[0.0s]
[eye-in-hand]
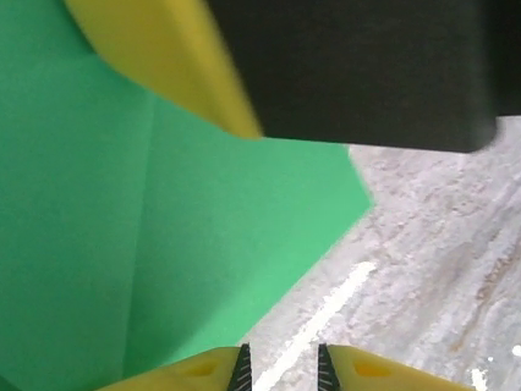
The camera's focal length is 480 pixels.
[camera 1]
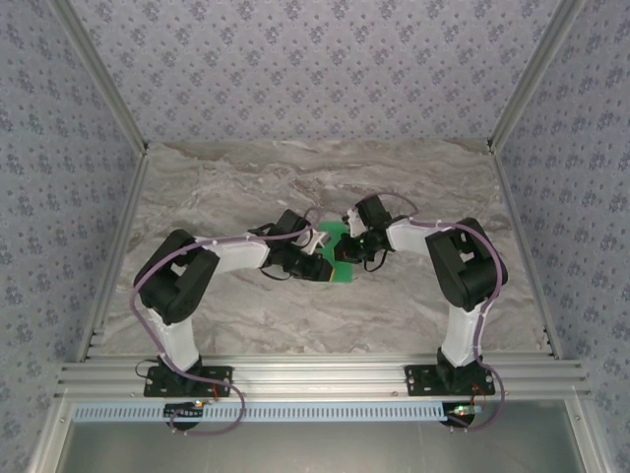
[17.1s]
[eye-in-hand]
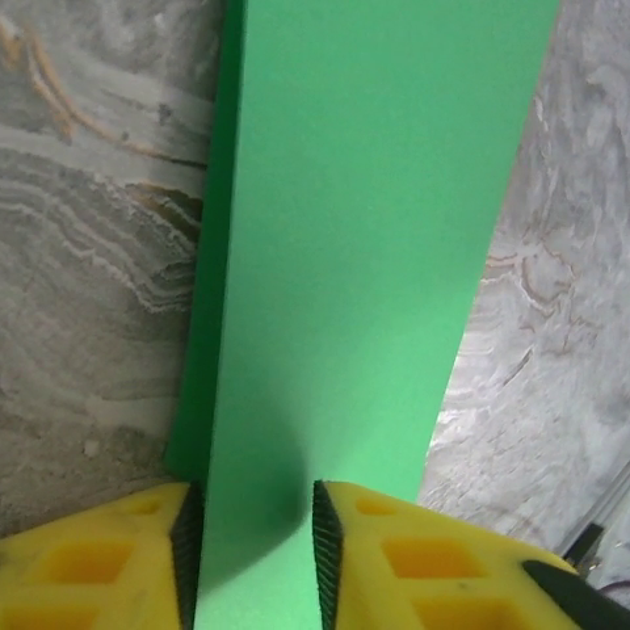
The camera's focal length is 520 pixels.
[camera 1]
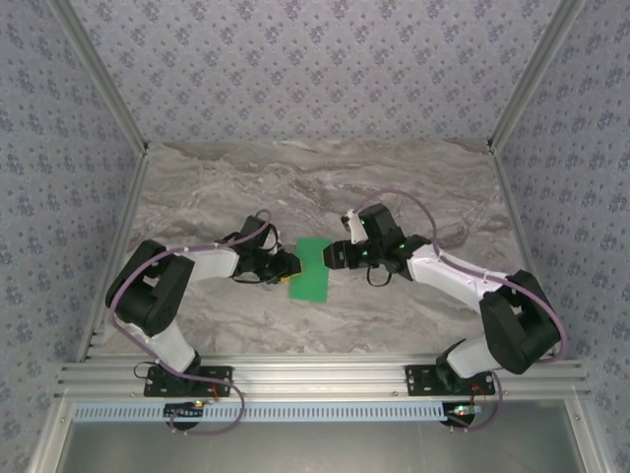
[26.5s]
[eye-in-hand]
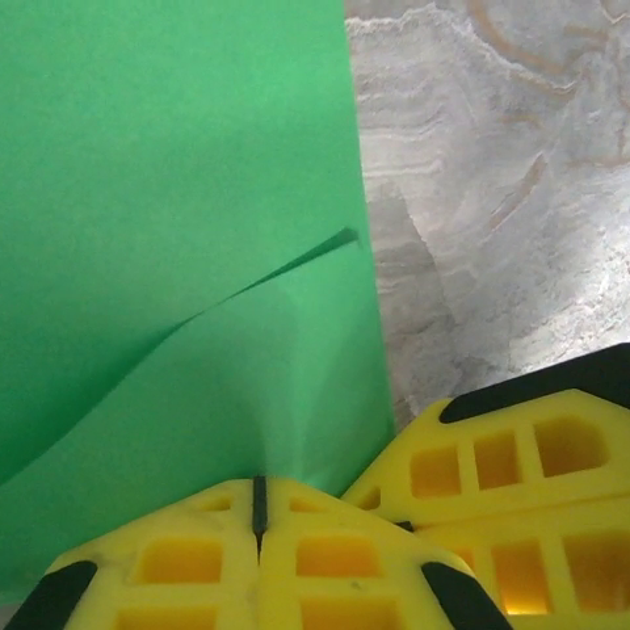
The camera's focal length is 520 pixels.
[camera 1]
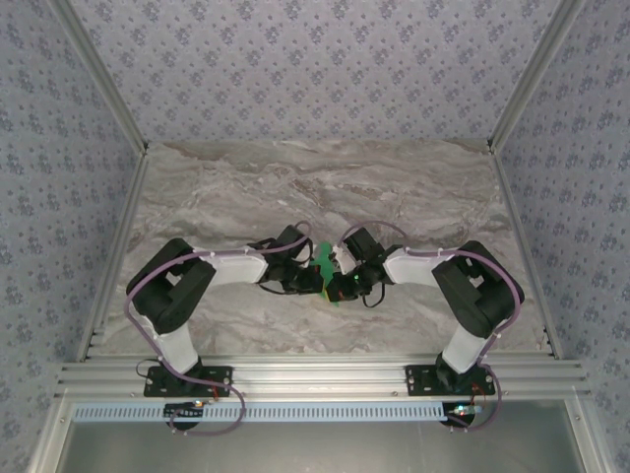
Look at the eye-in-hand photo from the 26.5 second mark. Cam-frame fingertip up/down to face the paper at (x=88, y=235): up
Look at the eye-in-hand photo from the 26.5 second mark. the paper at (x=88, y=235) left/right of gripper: left
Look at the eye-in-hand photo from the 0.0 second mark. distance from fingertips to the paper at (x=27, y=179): 6 centimeters
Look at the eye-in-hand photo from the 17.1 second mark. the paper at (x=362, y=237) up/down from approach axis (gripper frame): 4 centimeters up
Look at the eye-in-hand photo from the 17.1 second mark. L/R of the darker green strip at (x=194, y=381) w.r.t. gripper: left
